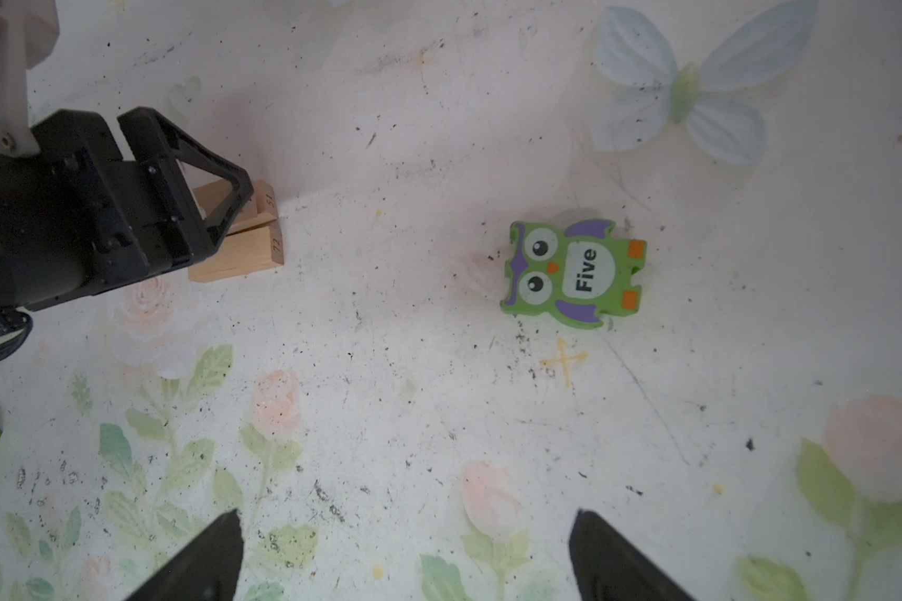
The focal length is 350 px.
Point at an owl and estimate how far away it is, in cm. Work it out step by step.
Position in the image: (568, 272)
Edge pixels: (566, 324), (581, 222)
Apparent size = √((581 - 566)² + (324 - 222)²) = 103 px
Physical size ≈ 5.3 cm
Depth = focal length × physical size / apparent size = 350 × 5.3 / 103 = 18.0 cm
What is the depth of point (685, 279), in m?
0.19
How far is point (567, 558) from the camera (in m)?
0.20
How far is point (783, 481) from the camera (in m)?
0.18
